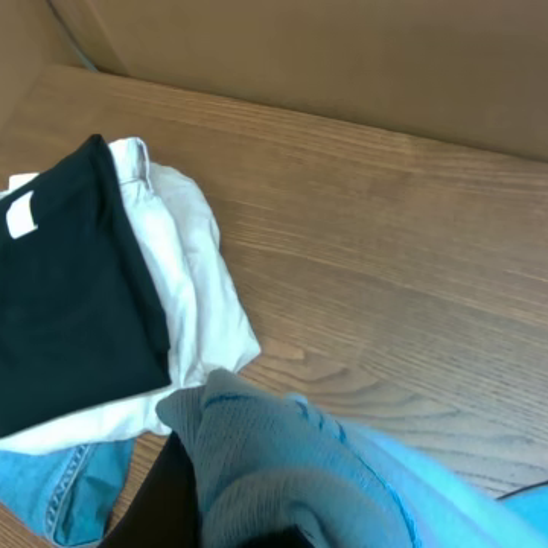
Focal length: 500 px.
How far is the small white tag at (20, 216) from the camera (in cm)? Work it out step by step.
Actual span ≈ 3.1 cm
Edges: (19, 198), (22, 234)
Apparent span = sqrt((22 - 19)^2 + (234 - 198)^2) = 36 px
Distance = focal length * actual span / apparent span = 500 * 3.1 / 36 = 43.1 cm
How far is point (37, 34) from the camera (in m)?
0.650
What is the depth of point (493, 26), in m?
0.369
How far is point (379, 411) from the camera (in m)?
0.415
